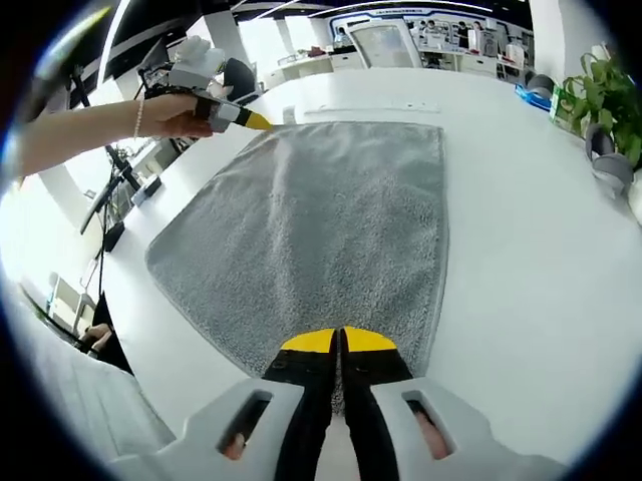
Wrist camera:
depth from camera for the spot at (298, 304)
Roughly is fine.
0.15 m

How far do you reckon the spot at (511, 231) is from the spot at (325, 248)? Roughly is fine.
0.17 m

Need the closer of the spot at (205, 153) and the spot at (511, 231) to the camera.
the spot at (511, 231)

